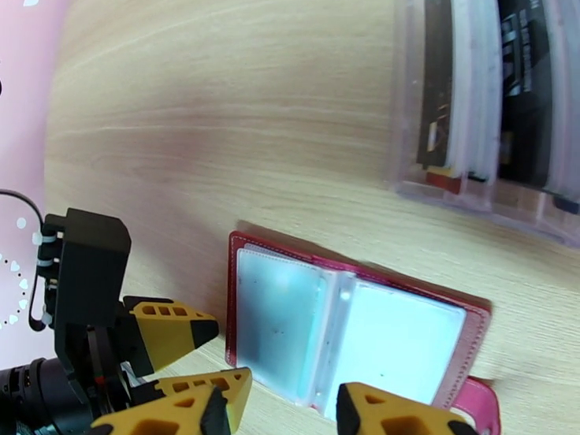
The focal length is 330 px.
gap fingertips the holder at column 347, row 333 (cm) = 9
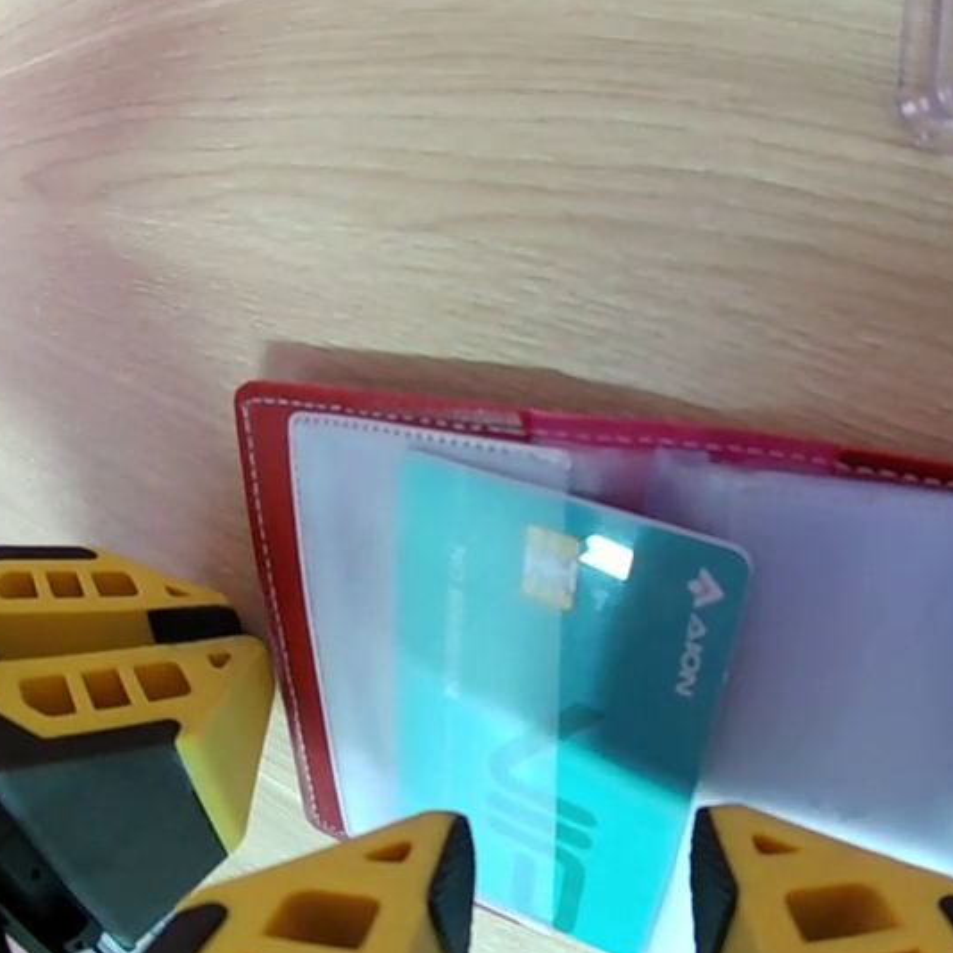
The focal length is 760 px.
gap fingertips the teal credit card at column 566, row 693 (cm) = 2
